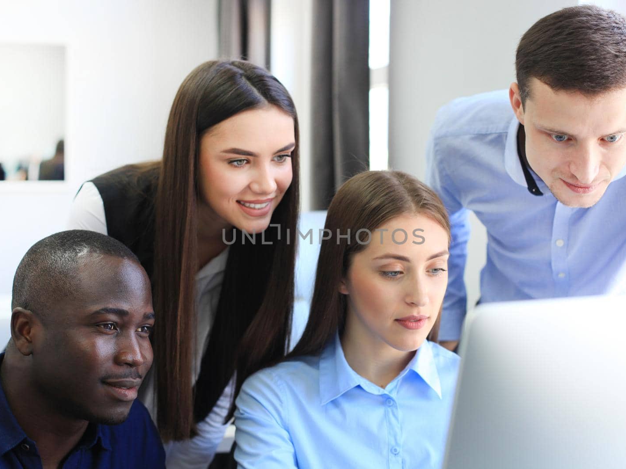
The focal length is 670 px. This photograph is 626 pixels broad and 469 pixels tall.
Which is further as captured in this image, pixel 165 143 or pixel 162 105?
pixel 162 105

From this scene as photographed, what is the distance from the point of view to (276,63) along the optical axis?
3.42 metres

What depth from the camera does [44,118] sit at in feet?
11.1

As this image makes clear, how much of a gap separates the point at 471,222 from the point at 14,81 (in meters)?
2.35

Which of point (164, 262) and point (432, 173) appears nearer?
point (164, 262)

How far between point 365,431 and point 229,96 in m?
0.65

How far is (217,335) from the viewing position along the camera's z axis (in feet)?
4.75

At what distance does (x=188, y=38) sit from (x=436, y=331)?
2.73m

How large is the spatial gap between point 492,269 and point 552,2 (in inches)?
33.9

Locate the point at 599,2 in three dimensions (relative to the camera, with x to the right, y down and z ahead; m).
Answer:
(0.74, -0.60, 1.73)

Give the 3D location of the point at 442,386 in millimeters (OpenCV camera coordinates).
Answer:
(234, 274, 1209)

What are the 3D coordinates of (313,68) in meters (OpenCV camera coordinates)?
(0.00, -0.74, 2.99)

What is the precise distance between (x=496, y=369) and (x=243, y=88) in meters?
0.90

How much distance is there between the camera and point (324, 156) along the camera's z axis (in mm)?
2982

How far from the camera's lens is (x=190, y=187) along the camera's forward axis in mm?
1267

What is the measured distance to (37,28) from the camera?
11.1 feet

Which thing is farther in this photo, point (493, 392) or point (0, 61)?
point (0, 61)

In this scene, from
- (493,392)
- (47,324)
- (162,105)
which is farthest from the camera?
(162,105)

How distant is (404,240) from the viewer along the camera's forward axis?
115 cm

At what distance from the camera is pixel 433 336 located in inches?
52.8

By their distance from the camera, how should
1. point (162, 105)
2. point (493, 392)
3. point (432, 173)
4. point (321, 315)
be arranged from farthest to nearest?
point (162, 105) > point (432, 173) > point (321, 315) > point (493, 392)

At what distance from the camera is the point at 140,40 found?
3.52 m

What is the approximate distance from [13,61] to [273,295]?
2.60 meters
